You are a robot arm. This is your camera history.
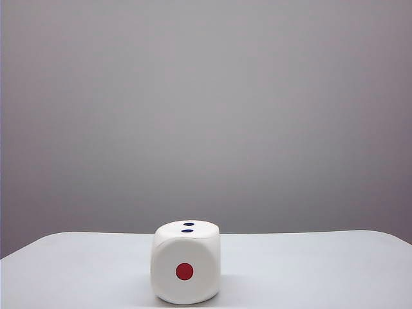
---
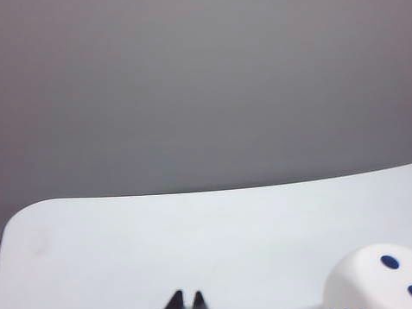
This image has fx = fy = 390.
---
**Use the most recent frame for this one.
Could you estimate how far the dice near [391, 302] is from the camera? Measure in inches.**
11.1

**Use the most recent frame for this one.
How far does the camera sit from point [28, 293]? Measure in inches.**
14.5

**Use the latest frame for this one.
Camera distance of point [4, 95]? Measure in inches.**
28.9

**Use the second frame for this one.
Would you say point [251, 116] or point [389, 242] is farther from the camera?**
point [251, 116]

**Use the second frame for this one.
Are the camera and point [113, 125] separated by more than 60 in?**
No.

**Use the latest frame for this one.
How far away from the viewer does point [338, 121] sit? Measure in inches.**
37.4

